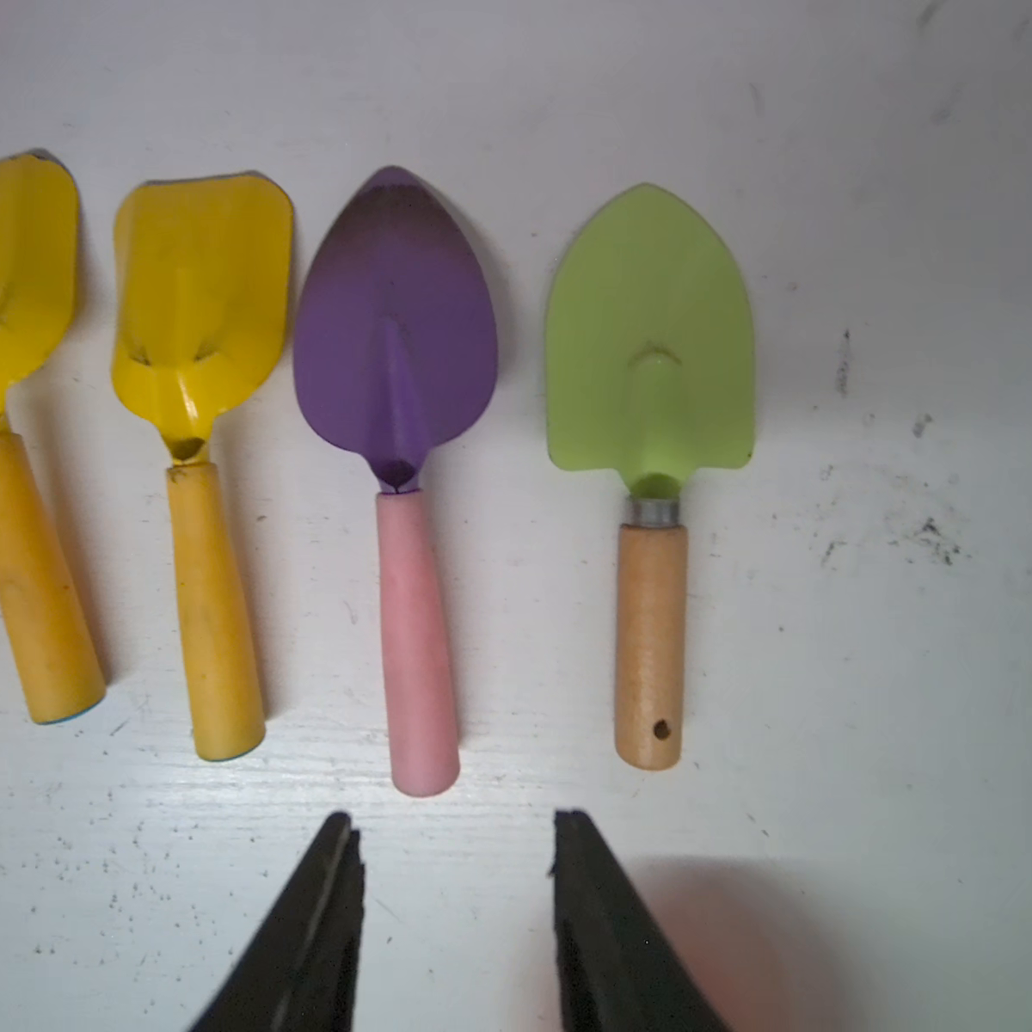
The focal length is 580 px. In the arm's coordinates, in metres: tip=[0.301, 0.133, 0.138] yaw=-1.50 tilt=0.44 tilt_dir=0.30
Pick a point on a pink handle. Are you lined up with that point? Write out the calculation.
Pink handle: pixel (420, 646)
Going straight down, the gripper lands at: (486, 639)
Error right in the picture: about -0.022 m
Error up in the picture: about 0.003 m
Picture right, in the arm's axes = (cos(yaw), sin(yaw)) = (cos(-1.50), sin(-1.50)) = (0.071, -0.997)
Picture up, in the arm's axes = (-sin(yaw), cos(yaw)) = (0.997, 0.071)
Move = error right * picture right + error up * picture up = -0.022 * (0.071, -0.997) + 0.003 * (0.997, 0.071) = (0.001, 0.022) m
Target = tip + move = (0.301, 0.133) + (0.001, 0.022) = (0.302, 0.155) m
Distance to move = sqrt(0.001^2 + 0.022^2) = 0.022 m
Lined up (within 0.02 m)? 0.022 >= 0.02, so no
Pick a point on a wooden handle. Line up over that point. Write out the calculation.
Wooden handle: pixel (652, 641)
Going straight down, the gripper lands at: (486, 639)
Error right in the picture: about 0.058 m
Error up in the picture: about 0.006 m
Picture right, in the arm's axes = (cos(yaw), sin(yaw)) = (cos(-1.50), sin(-1.50)) = (0.071, -0.997)
Picture up, in the arm's axes = (-sin(yaw), cos(yaw)) = (0.997, 0.071)
Move = error right * picture right + error up * picture up = 0.058 * (0.071, -0.997) + 0.006 * (0.997, 0.071) = (0.010, -0.057) m
Target = tip + move = (0.301, 0.133) + (0.010, -0.057) = (0.311, 0.076) m
Distance to move = sqrt(0.010^2 + (-0.057)^2) = 0.058 m
Lined up to begin with (within 0.02 m)? 0.058 >= 0.02, so no
